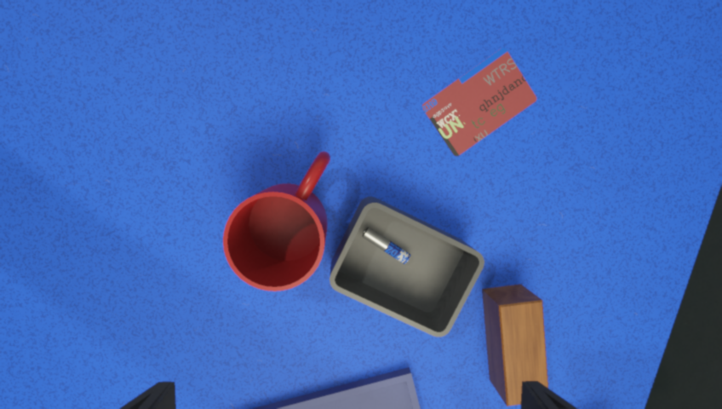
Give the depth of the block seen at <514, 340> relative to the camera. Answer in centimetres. The camera is 37.5 cm from the block seen at <514, 340>.
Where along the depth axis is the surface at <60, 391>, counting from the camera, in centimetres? That's 41.1 cm.
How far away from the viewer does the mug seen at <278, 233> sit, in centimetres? That's 40.0 cm.
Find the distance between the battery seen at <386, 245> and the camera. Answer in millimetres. It's roughly 395 mm from the lens.
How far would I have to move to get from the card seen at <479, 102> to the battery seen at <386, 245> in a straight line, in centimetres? It comes to 14.6 cm.
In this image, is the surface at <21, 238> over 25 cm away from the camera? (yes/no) yes
